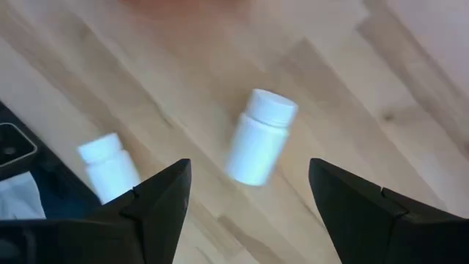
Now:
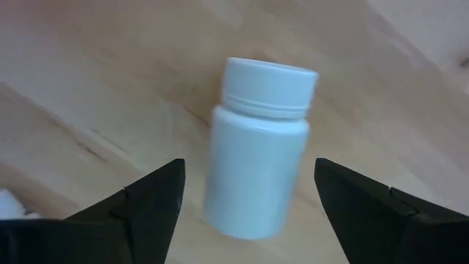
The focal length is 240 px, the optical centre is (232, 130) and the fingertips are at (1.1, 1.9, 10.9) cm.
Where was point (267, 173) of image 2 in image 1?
[261, 151]
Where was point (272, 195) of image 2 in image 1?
[262, 163]
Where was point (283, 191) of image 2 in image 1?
[268, 163]
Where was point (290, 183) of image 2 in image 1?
[273, 160]
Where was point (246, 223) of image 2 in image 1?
[247, 175]
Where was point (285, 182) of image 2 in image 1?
[270, 158]
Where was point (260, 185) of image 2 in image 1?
[257, 157]
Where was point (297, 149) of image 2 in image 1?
[279, 142]
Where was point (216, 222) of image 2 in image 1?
[231, 172]
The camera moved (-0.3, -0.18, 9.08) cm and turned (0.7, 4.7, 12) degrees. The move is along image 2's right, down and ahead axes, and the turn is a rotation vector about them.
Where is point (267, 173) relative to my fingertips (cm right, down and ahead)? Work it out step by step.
In image 1: (261, 151)
Lens distortion: small
Without the rotation = (261, 151) rotated by (-0.7, -4.7, -12) degrees = (245, 149)
Shift in y = 149 - 173 = -24 px
Pixels from centre = 149 - 130 = 19 px
Depth = (focal length · move down - pixels from centre · move ahead) / shift = (240 · (-0.18) - 19 · 9.08) / (-24) = (-43.2 - 172.52) / (-24) = -215.72 / (-24) = 9.0 cm
Right of the camera = (x - centre x) · depth / focal length = (267 - 232) · 9.0 / 240 = 1.3 cm
Down from the camera = (y - centre y) · depth / focal length = (173 - 130) · 9.0 / 240 = 1.6 cm
From the fingertips = (right, down, depth) - fingertips = (1.3, 1.6, 9.0) - (1.1, 1.9, 10.9) = (0.2, -0.3, -1.9) cm
Between the fingers? yes
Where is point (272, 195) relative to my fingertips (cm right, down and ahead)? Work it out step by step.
In image 1: (262, 163)
Lens distortion: small
Without the rotation = (262, 163) rotated by (-0.7, -4.7, -12) degrees = (249, 161)
Shift in y = 161 - 195 = -34 px
Pixels from centre = 161 - 130 = 31 px
Depth = (focal length · move down - pixels from centre · move ahead) / shift = (240 · (-0.18) - 31 · 9.08) / (-34) = (-43.2 - 281.48) / (-34) = -324.68 / (-34) = 9.5 cm
Right of the camera = (x - centre x) · depth / focal length = (272 - 232) · 9.5 / 240 = 1.6 cm
Down from the camera = (y - centre y) · depth / focal length = (195 - 130) · 9.5 / 240 = 2.6 cm
From the fingertips = (right, down, depth) - fingertips = (1.6, 2.6, 9.5) - (1.1, 1.9, 10.9) = (0.5, 0.7, -1.4) cm
Between the fingers? yes
